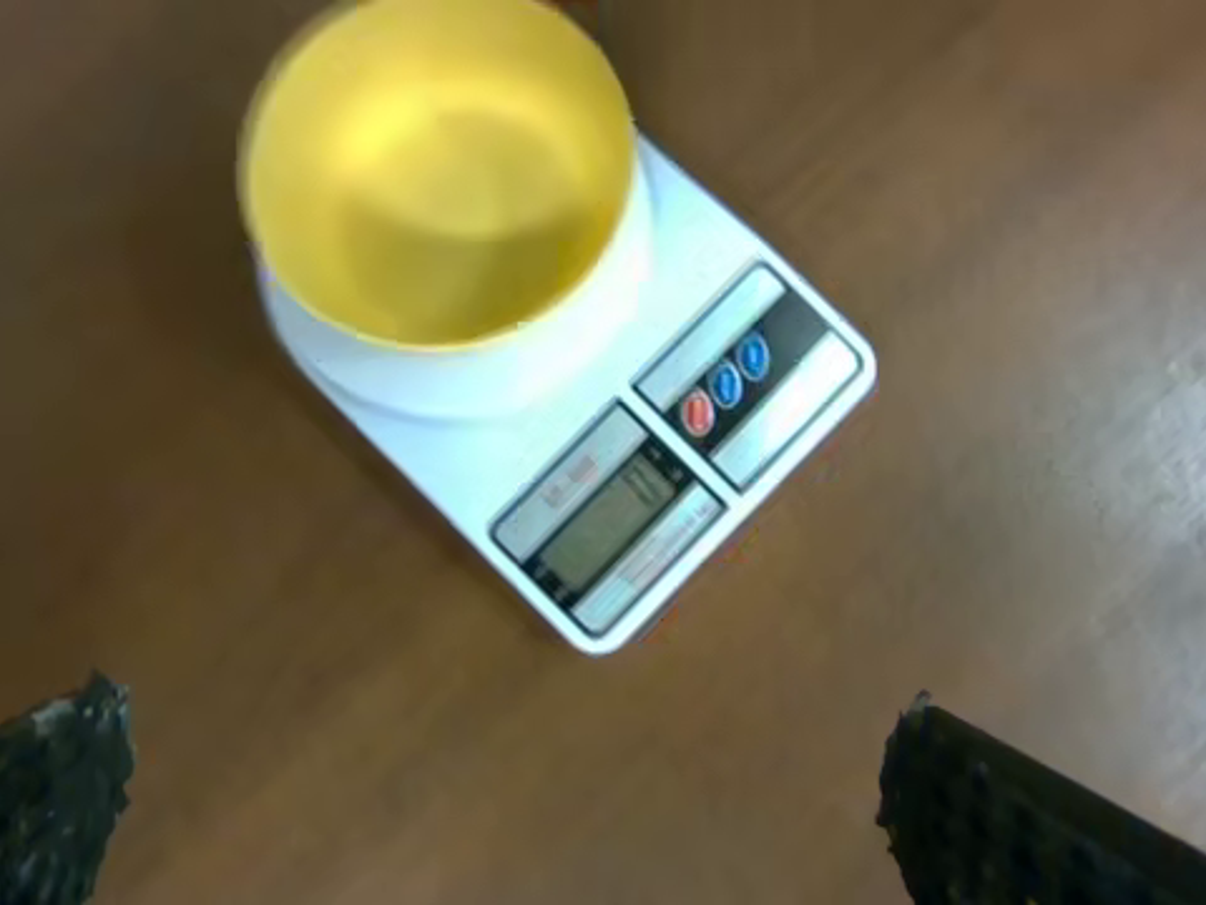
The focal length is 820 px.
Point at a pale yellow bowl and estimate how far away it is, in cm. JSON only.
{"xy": [435, 147], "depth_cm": 29.5}
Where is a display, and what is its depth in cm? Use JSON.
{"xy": [614, 516], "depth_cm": 29.2}
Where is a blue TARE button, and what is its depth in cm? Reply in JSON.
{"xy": [727, 378], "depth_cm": 29.6}
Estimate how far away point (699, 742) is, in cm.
29.6
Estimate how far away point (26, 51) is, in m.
0.367
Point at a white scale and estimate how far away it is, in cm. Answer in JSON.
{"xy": [599, 438], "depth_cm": 29.4}
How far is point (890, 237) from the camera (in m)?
0.318
